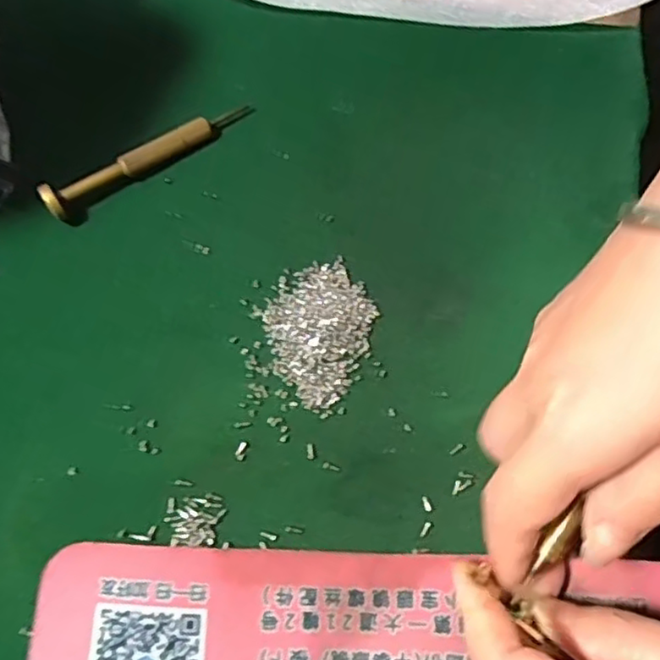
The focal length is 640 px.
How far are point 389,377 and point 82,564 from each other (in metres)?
0.130

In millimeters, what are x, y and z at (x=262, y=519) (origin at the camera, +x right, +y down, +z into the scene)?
(-25, 70, 235)

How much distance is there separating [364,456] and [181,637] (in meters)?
0.088

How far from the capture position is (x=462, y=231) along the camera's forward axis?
26.9cm

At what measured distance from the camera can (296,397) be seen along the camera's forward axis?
247mm

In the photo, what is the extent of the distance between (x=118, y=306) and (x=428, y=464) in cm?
13.7

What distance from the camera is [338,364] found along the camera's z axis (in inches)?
9.90

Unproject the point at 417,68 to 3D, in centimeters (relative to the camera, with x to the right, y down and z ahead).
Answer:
(4.0, -11.9, 29.3)

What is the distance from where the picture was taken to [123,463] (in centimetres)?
24.0

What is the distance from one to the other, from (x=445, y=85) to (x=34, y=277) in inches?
7.73

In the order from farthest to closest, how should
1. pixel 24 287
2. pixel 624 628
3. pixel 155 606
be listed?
1. pixel 24 287
2. pixel 155 606
3. pixel 624 628

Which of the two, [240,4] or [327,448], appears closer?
[327,448]

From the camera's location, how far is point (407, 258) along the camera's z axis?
265 millimetres

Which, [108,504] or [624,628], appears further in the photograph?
[108,504]

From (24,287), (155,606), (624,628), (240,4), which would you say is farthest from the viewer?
(240,4)

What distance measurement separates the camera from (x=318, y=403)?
0.807 feet

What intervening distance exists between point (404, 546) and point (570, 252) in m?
0.135

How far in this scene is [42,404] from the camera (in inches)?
9.66

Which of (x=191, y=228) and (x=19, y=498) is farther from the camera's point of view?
(x=191, y=228)

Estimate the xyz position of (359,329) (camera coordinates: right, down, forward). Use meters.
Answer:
(0.012, 0.000, 0.254)

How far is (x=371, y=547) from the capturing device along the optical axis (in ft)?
0.760

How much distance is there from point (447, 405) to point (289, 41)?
177mm

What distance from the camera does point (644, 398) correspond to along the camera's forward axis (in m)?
0.158
